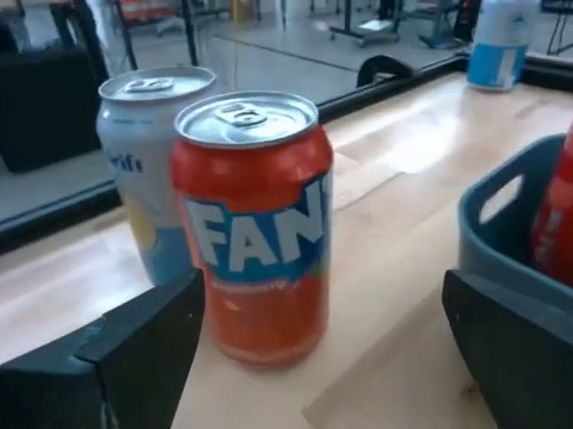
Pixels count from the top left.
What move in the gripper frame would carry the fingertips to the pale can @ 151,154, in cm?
Left 7.5 centimetres, then up 2.2 centimetres, then forward 8.2 centimetres.
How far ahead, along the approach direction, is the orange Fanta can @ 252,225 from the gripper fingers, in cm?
Approx. 3.3 centimetres.
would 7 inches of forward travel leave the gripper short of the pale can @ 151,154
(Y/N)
N.
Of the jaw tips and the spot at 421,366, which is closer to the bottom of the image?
The spot at 421,366.
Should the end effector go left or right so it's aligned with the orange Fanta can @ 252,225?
Left.
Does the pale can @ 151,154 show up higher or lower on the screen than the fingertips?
Higher.
